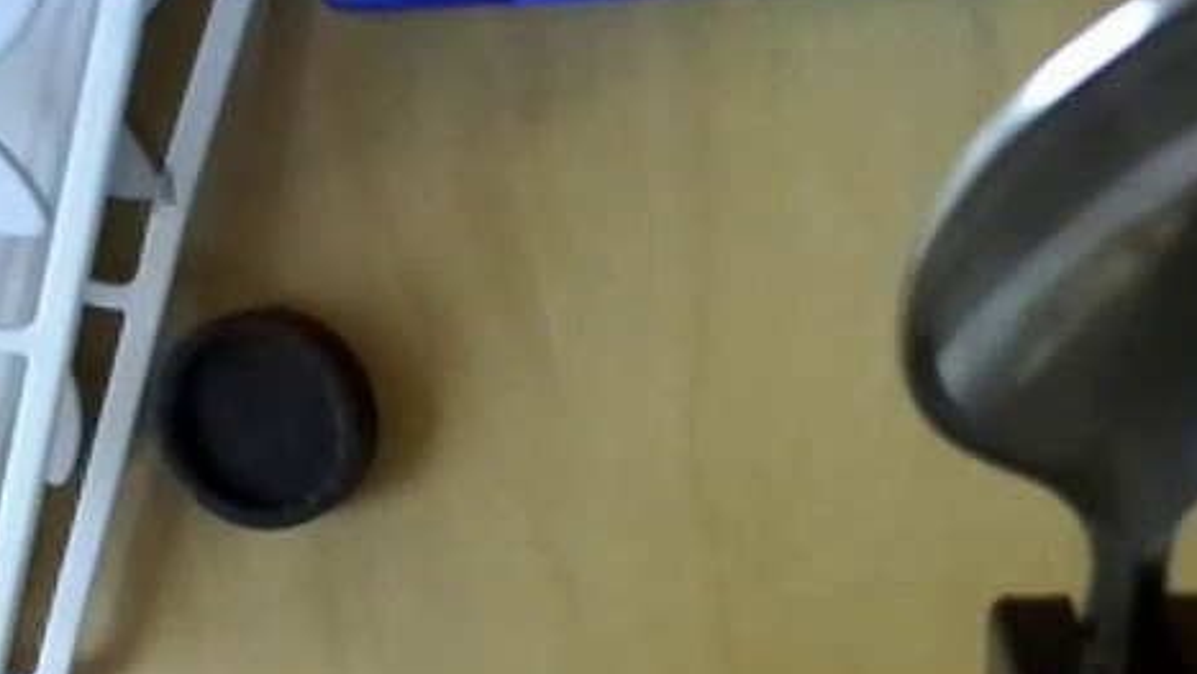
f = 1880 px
(1) If the camera had to face the black disc squarely, which way would it rotate, left or right?
Solution: left
(2) Moving sideways at a steady speed, the black disc would exit the picture slowest by heading which way, left or right?
Solution: right
